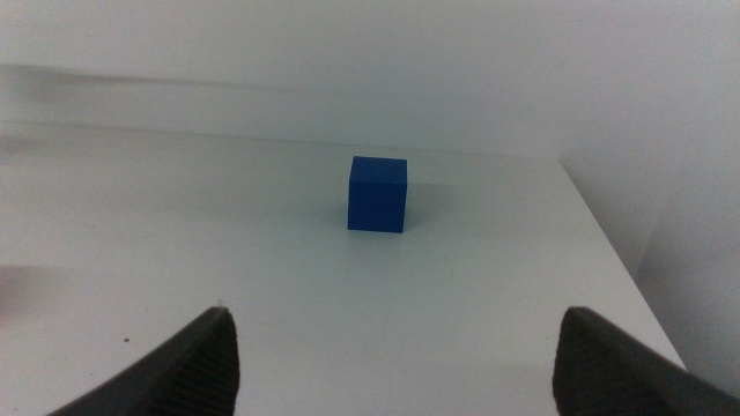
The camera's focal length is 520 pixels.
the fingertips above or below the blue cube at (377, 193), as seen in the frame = below
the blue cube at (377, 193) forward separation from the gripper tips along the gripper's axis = 0.333m
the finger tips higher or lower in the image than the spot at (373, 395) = higher
